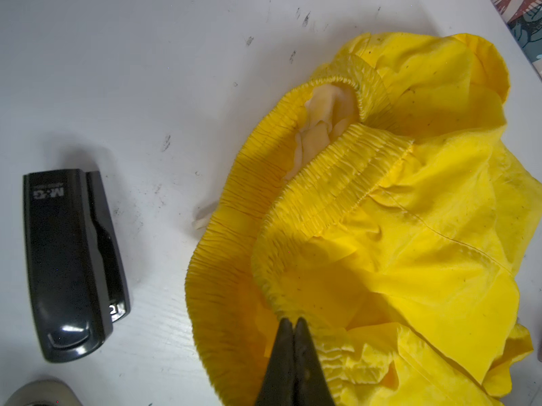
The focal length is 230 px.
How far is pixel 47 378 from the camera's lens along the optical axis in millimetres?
176

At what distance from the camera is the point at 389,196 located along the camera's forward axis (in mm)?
155

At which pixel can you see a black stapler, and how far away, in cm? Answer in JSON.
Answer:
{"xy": [73, 260], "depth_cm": 13.8}

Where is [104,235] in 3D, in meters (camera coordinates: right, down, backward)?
(-0.112, 0.021, -0.167)

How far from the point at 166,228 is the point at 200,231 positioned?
0.083 feet

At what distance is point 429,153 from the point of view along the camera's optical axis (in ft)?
0.491

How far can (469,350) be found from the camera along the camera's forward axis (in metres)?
0.183

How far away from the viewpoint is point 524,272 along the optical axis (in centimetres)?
34.8

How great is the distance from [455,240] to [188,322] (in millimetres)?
223

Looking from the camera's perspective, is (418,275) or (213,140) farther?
(213,140)

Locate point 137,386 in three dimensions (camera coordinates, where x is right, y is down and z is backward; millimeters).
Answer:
(-103, 135, -193)

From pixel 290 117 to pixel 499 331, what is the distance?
0.256m

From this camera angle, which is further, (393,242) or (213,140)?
(213,140)

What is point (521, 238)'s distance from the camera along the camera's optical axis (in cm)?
19.9

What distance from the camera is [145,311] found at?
19.0 centimetres

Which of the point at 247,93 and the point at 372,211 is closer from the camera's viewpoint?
the point at 372,211

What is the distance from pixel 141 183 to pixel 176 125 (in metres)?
0.049

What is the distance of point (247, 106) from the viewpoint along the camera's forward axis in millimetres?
199
